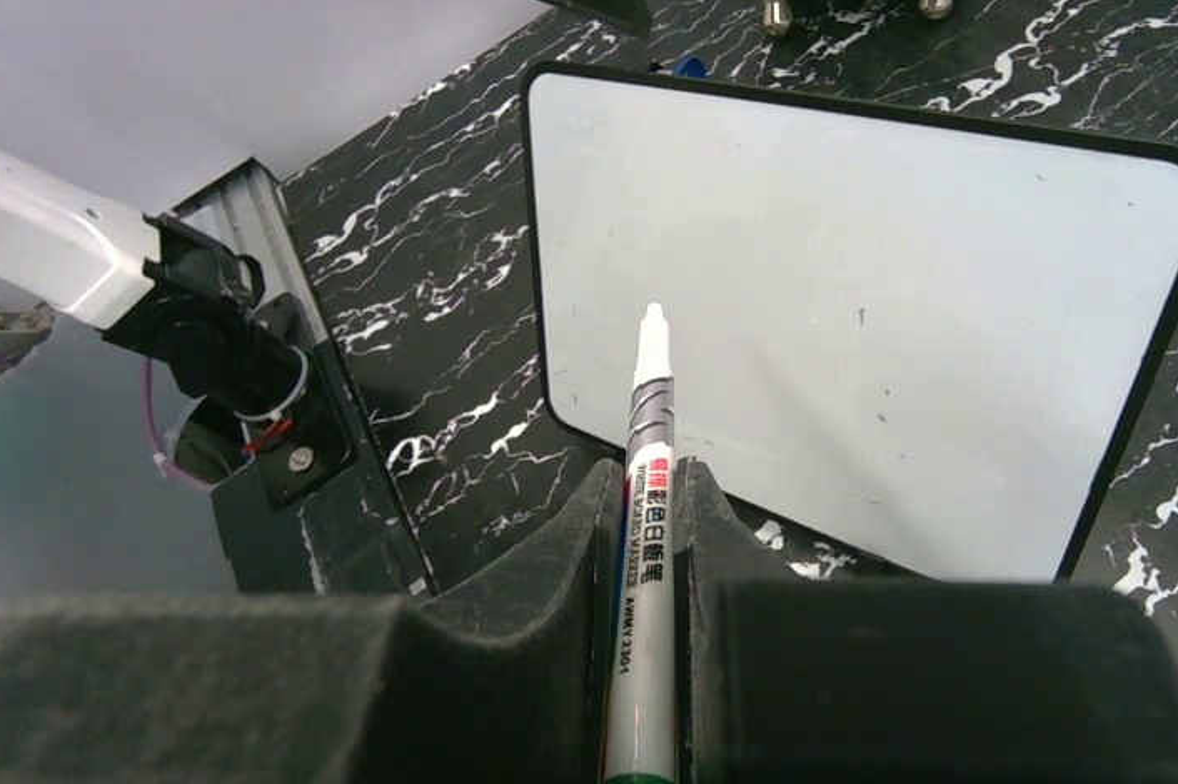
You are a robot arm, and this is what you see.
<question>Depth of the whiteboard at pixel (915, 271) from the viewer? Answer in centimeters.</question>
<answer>approx. 28.4 centimeters</answer>
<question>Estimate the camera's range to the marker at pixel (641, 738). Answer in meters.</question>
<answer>approx. 0.092 meters</answer>
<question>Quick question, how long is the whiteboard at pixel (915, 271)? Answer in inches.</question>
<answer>approx. 11.6 inches</answer>
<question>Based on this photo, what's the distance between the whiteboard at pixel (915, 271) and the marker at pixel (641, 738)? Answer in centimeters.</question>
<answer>approx. 23.3 centimeters</answer>
